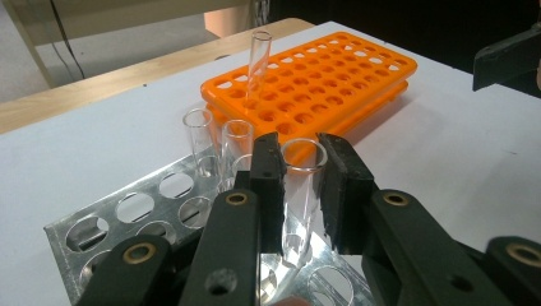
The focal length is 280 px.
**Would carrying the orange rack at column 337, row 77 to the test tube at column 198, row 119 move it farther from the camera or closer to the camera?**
closer

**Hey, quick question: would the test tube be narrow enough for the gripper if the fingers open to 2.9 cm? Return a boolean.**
True

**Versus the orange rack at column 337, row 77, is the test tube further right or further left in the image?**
left

